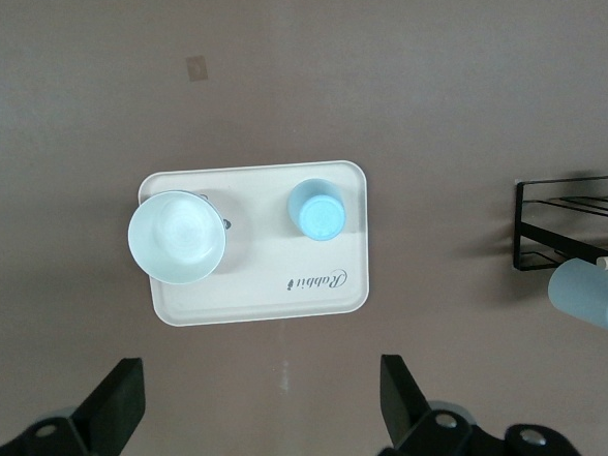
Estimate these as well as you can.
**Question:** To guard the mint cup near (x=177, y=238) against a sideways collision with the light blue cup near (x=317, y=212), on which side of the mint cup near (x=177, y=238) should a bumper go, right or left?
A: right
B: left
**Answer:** A

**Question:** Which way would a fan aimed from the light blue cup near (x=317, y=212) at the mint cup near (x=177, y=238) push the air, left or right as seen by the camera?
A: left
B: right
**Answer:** A

